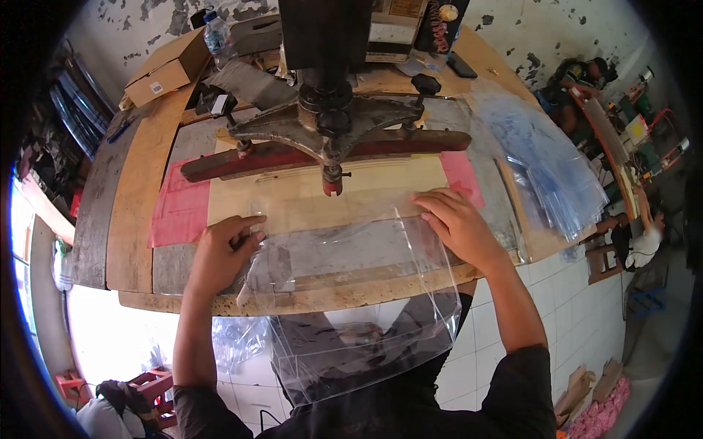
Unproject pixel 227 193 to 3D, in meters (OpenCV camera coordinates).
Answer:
(-0.230, -0.043, 0.350)

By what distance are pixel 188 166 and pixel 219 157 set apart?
61mm

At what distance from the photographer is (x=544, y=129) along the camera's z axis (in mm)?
492

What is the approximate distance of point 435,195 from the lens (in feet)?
1.10

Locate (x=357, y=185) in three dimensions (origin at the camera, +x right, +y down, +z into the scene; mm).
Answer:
(0, -55, 381)

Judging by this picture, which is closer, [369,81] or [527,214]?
[527,214]

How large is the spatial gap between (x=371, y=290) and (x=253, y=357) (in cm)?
107.6

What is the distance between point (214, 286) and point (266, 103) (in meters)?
0.27

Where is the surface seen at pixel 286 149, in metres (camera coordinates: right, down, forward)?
(-0.104, -0.099, 0.308)

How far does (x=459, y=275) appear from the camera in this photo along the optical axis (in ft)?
1.15

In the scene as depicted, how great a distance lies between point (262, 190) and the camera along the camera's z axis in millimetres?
360

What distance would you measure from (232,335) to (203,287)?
1008 millimetres

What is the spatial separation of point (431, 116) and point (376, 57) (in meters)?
0.19

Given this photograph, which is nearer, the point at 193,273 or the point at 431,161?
the point at 193,273

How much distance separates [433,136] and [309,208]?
0.759 ft

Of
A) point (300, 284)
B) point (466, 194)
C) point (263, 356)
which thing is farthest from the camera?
point (263, 356)

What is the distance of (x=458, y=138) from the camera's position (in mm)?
345

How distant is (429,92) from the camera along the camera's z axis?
0.703ft

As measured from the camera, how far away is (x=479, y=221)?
30.6cm

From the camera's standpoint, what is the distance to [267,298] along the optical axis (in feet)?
1.00

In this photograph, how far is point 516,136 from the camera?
461 millimetres

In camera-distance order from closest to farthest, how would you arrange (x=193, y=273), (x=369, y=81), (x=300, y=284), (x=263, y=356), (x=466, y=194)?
(x=193, y=273), (x=300, y=284), (x=466, y=194), (x=369, y=81), (x=263, y=356)
